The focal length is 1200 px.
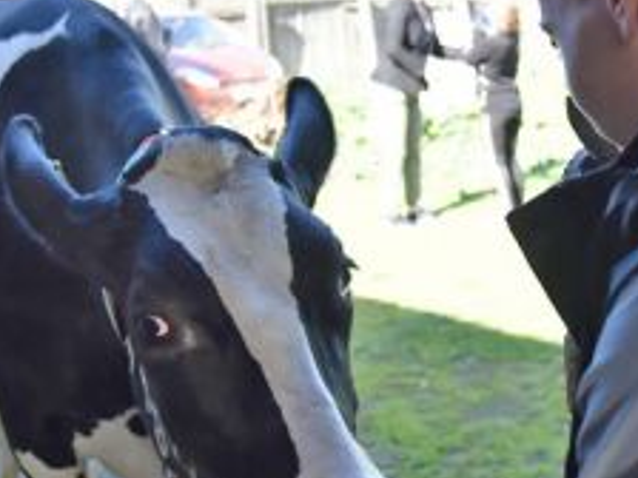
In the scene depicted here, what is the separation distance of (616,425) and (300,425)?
175cm

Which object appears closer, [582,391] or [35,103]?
[582,391]

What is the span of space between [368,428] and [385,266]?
3.38 metres

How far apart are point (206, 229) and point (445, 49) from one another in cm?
787

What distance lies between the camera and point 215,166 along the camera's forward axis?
9.89 ft

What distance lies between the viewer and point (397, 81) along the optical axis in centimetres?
1000

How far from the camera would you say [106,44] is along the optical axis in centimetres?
405

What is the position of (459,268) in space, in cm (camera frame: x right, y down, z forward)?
(107, 23, 911)

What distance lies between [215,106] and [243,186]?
11.8 meters

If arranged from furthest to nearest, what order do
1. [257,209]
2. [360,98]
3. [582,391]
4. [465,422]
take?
1. [360,98]
2. [465,422]
3. [257,209]
4. [582,391]

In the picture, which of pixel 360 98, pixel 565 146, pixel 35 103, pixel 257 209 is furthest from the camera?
pixel 360 98

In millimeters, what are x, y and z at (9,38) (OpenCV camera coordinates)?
(-1026, -675, 4243)

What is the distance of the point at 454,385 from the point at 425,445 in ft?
2.96

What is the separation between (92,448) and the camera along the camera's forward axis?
3781 mm

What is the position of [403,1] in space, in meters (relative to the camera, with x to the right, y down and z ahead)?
(0.71, -1.99, 10.12)

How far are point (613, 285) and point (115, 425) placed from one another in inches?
109

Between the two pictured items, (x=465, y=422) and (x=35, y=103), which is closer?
(x=35, y=103)

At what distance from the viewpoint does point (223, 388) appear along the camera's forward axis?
2.81 meters

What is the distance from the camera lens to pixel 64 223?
10.2 ft

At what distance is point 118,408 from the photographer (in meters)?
3.61

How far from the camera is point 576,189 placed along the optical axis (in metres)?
1.21

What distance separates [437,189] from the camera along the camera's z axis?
1241cm
